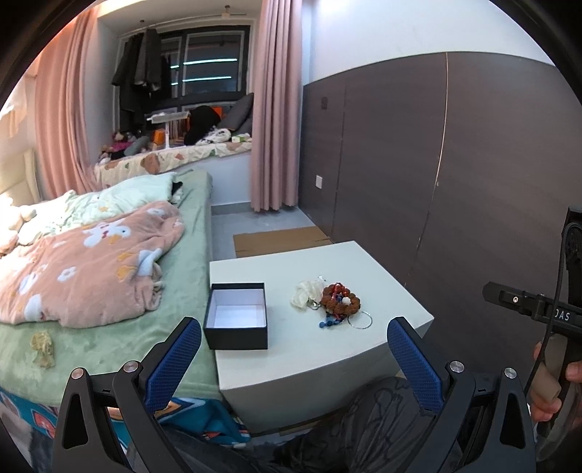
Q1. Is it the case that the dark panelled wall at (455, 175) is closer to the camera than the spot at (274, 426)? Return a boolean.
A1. False

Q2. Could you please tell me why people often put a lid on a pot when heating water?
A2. A lid keeps the heat in, so the water boils faster.

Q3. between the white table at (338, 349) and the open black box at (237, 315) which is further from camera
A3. The open black box is more distant.

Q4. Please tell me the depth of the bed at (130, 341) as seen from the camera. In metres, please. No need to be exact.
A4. That's 0.33 m.

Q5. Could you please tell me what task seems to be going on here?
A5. Possibly sorting small items into a box.

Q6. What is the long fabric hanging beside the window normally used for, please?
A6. Curtains like these are normally used to block light and give privacy.

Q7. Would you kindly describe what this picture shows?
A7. It shows a bedroom with a white table holding an open black-sided box and a small pile of jewellery-like items, with a bed on the left, a dark panelled wall on the right and dark gripper fingers in the foreground.

